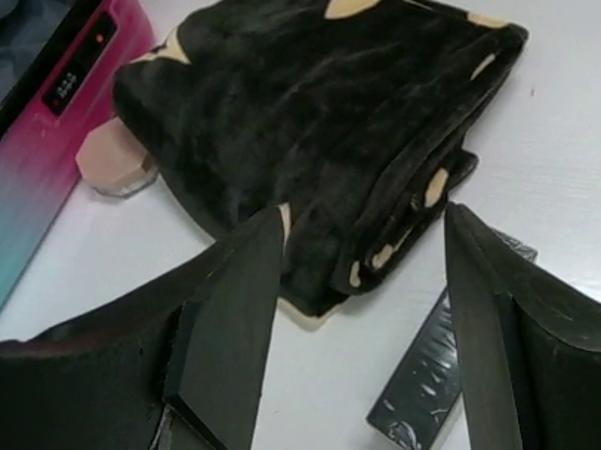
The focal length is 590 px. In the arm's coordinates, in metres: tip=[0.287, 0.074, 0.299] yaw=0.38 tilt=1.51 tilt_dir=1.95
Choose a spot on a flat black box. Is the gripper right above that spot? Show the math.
Flat black box: pixel (440, 375)
Where the gripper would land: (427, 415)
Offset right in the picture ≈ 0.009 m
Offset up in the picture ≈ 0.021 m
Picture right, in the arm's axes = (cos(yaw), sin(yaw)) = (cos(0.38), sin(0.38)) = (0.929, 0.371)
Picture up, in the arm's axes = (-sin(yaw), cos(yaw)) = (-0.371, 0.929)
Move = offset right · picture right + offset up · picture up = 0.009 · (0.929, 0.371) + 0.021 · (-0.371, 0.929) = (0.001, 0.023) m
Goal = tip + move = (0.287, 0.074) + (0.001, 0.023) = (0.288, 0.097) m
Distance to move = √(0.001² + 0.023²) = 0.023 m
Lined up (within 0.02 m)? 0.023 ≥ 0.02, so no
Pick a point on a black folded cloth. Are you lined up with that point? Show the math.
Black folded cloth: pixel (320, 101)
Where the gripper would land: (427, 415)
Offset right in the picture ≈ -0.066 m
Offset up in the picture ≈ 0.209 m
Picture right, in the arm's axes = (cos(yaw), sin(yaw)) = (cos(0.38), sin(0.38)) = (0.929, 0.371)
Picture up, in the arm's axes = (-sin(yaw), cos(yaw)) = (-0.371, 0.929)
Move = offset right · picture right + offset up · picture up = -0.066 · (0.929, 0.371) + 0.209 · (-0.371, 0.929) = (-0.139, 0.170) m
Goal = tip + move = (0.287, 0.074) + (-0.139, 0.170) = (0.148, 0.244) m
Distance to move = √((-0.139)² + 0.170²) = 0.220 m
Lined up (within 0.02 m)? 0.220 ≥ 0.02, so no
